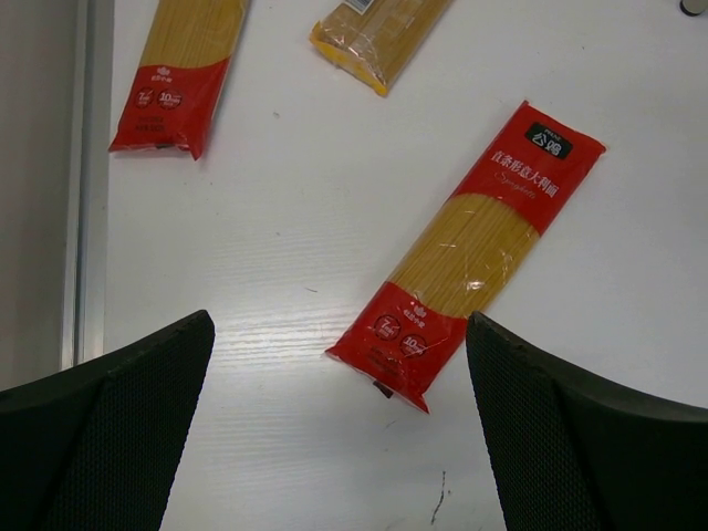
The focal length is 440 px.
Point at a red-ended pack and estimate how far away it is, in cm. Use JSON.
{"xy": [492, 220], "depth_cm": 35.8}
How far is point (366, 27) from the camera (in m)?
0.395
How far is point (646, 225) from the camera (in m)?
0.389
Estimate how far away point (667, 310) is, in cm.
37.3
